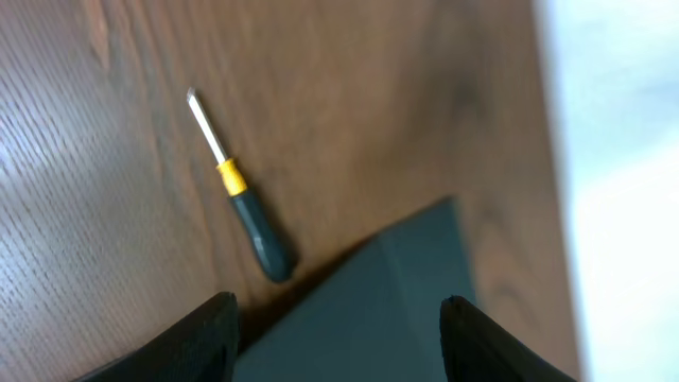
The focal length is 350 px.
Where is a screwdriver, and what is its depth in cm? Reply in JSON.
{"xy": [274, 259], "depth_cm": 26.1}
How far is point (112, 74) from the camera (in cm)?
21.2
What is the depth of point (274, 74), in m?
0.244
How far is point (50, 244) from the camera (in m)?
0.219
